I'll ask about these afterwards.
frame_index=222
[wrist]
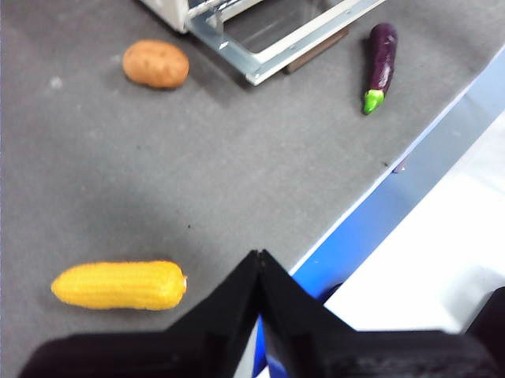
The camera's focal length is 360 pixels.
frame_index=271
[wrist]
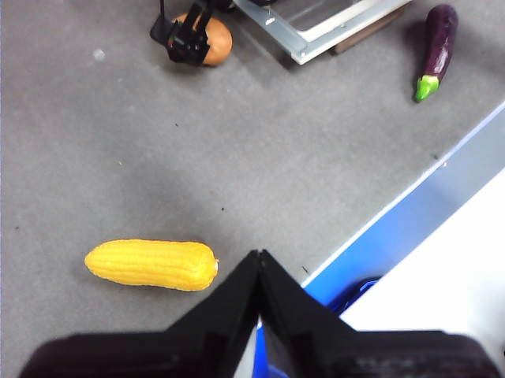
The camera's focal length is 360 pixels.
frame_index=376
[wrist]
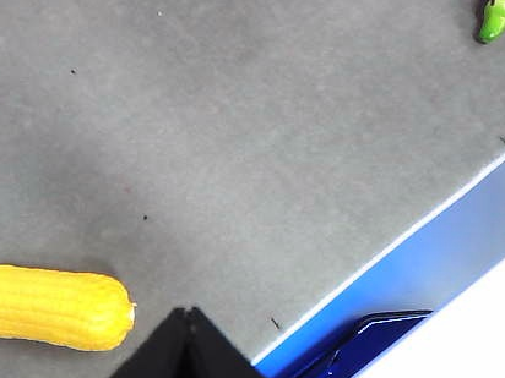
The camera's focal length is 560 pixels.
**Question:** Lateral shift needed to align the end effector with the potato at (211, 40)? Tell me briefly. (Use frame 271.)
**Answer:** Roughly 6.2 cm to the left.

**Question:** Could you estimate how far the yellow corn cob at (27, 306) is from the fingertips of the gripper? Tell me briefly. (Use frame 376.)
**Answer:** roughly 23.3 cm

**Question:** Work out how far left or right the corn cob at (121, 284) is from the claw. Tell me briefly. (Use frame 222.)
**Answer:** Maybe 13.5 cm to the left.

